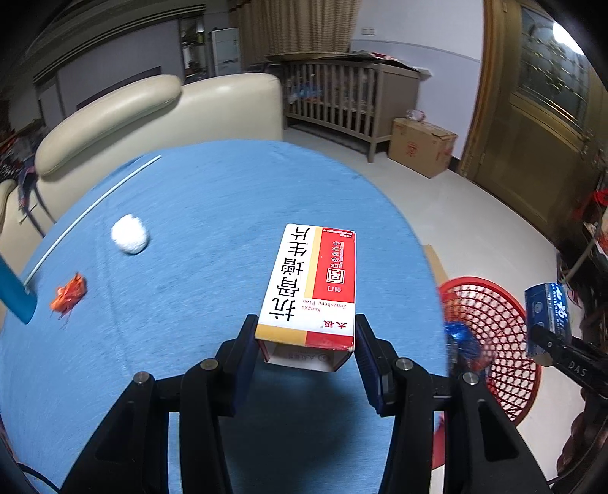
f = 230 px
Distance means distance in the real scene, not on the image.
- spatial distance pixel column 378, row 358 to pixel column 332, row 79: 211.4 cm
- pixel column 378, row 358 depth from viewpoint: 8.0 cm
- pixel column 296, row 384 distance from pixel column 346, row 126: 204.4 cm
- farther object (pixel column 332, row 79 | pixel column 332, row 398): Pixel column 332, row 79
